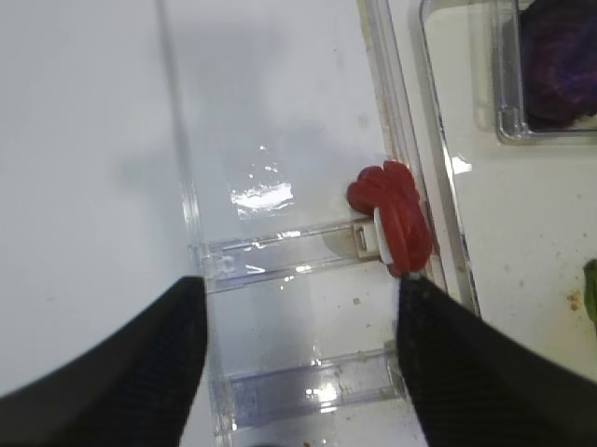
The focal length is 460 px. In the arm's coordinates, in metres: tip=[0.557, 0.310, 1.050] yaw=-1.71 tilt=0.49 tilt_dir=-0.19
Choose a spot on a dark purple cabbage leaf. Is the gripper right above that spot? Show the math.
Dark purple cabbage leaf: pixel (558, 28)
Where the gripper would land: (290, 272)
Offset right in the image ~ 0.195 m
Offset up in the image ~ 0.177 m
Image right, in the arm's axes = (cos(yaw), sin(yaw)) = (cos(-1.71), sin(-1.71)) = (-0.139, -0.990)
Image up, in the arm's axes = (-sin(yaw), cos(yaw)) = (0.990, -0.139)
Move = offset right * image right + offset up * image up = 0.195 * (-0.139, -0.990) + 0.177 * (0.990, -0.139) = (0.148, -0.218) m
Goal = tip + move = (0.557, 0.310) + (0.148, -0.218) = (0.705, 0.092) m
Length of the move = sqrt(0.148**2 + (-0.218)**2) = 0.263 m
Lined up (within 0.02 m)? 0.263 >= 0.02, so no
